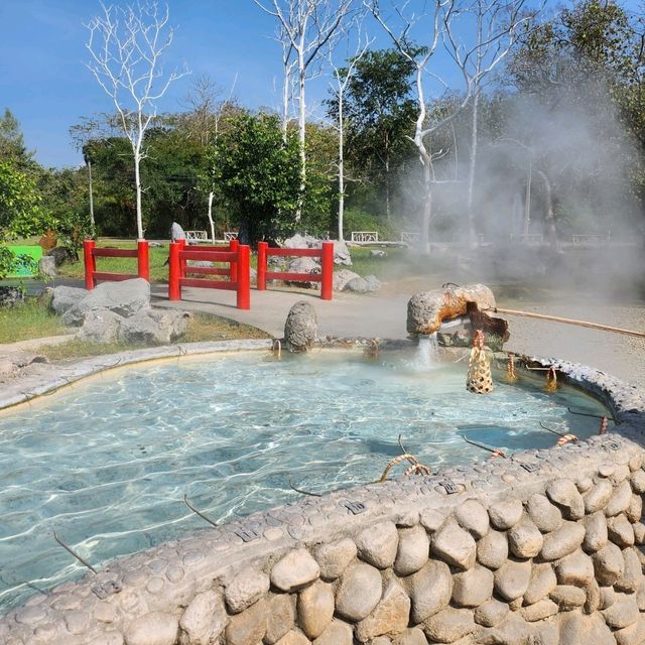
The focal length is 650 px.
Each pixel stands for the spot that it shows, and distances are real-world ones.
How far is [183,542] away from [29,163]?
38279mm

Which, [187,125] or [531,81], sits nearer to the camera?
[531,81]

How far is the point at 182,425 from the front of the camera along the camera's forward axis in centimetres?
466

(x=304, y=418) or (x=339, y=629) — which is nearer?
(x=339, y=629)

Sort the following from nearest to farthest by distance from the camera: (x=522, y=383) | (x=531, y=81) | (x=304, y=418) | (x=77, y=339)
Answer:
(x=304, y=418), (x=522, y=383), (x=77, y=339), (x=531, y=81)

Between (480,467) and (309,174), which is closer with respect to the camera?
(480,467)

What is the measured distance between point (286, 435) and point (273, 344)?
2464 millimetres

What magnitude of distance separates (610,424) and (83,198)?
104 ft

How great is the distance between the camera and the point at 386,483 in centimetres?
256

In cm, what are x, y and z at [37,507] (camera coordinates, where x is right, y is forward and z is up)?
(-146, 333, -95)

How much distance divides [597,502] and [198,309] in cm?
680

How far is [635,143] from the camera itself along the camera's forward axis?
1296cm

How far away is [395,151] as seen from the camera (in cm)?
2991

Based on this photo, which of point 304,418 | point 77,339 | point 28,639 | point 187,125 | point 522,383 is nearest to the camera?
point 28,639

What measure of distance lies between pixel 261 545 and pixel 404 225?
29.4 meters

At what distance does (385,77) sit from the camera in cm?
2831

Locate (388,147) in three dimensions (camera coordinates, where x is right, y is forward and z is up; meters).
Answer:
(3.02, 29.75, 8.01)

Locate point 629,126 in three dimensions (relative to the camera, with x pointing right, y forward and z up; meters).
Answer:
(6.00, 12.70, 3.83)

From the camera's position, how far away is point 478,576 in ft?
7.64

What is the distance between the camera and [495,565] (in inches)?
93.2

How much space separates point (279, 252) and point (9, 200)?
4.12 m

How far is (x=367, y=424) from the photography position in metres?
4.70

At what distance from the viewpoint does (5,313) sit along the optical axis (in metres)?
8.49
